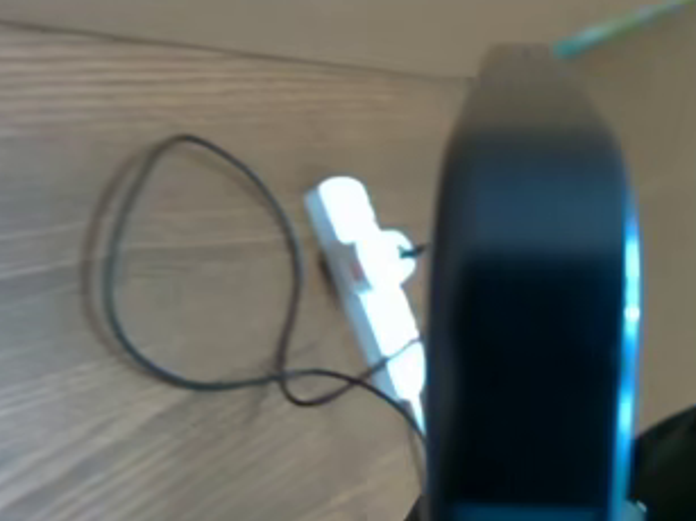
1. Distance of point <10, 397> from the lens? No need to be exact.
approximately 45 centimetres
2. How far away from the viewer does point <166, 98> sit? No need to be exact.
approximately 59 centimetres
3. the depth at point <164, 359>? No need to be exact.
approximately 52 centimetres
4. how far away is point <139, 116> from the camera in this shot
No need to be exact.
approximately 57 centimetres
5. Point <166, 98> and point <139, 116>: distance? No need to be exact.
approximately 3 centimetres
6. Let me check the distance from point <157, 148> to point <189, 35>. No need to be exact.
approximately 10 centimetres
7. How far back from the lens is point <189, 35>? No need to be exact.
approximately 60 centimetres
